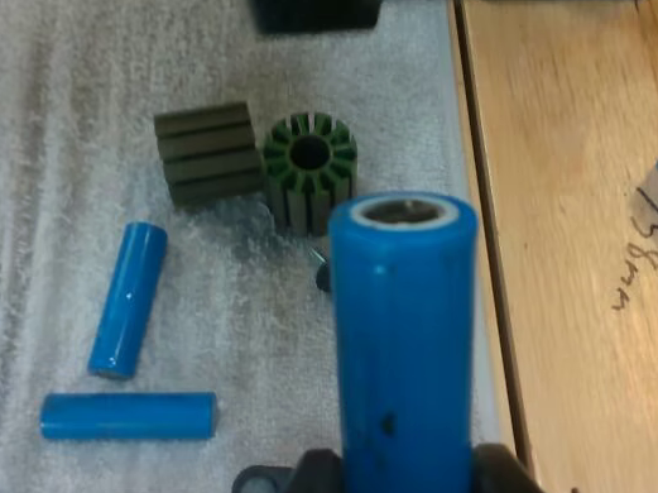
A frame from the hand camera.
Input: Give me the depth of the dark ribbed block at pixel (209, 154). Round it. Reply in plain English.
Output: The range from the camera to the dark ribbed block at pixel (209, 154) is 13 in.
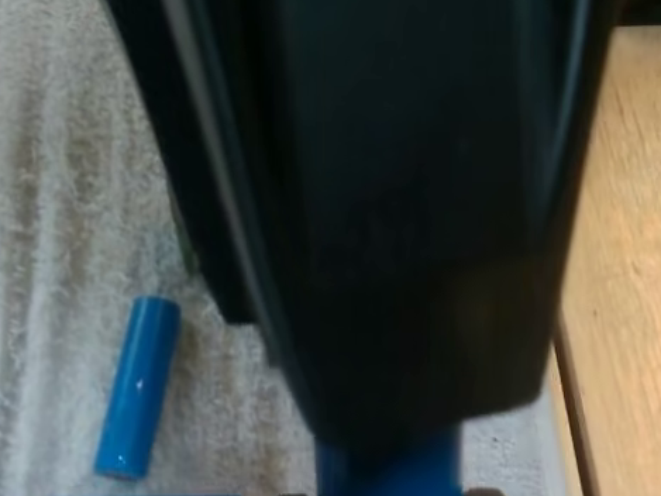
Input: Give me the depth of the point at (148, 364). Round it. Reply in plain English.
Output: The range from the camera to the point at (148, 364) is 12 in.
